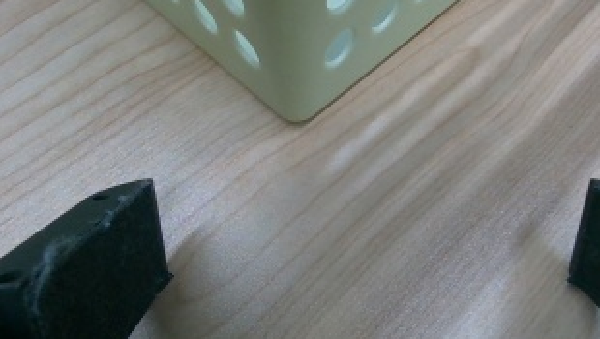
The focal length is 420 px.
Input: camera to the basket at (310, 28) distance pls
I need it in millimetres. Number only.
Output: 95
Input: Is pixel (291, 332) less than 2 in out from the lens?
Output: No.
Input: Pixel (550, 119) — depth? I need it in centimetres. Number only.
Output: 11.8
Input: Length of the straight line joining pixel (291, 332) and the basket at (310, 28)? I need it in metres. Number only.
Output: 0.070
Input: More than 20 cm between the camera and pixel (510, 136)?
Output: No.
